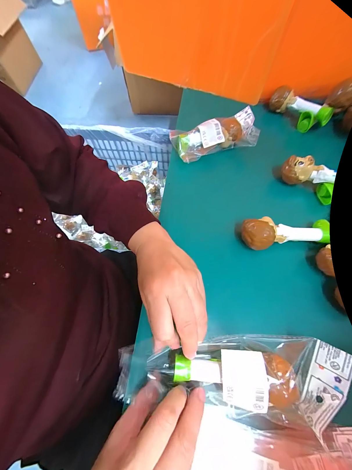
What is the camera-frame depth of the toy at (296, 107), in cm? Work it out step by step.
Opposite edges: (270, 97), (326, 123)
Physical size across the view ≈ 12.6 cm
Size in the image = sqrt((326 - 270)^2 + (123 - 97)^2) = 62 px
Focal length ≈ 180 px
Depth = focal length * physical size / size in the image = 180 * 12.6 / 62 = 36.6 cm
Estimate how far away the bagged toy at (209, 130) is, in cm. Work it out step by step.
Opposite edges: (173, 147), (254, 120)
Physical size across the view ≈ 16.3 cm
Size in the image = sqrt((254 - 173)^2 + (147 - 120)^2) = 85 px
Depth = focal length * physical size / size in the image = 180 * 16.3 / 85 = 34.5 cm
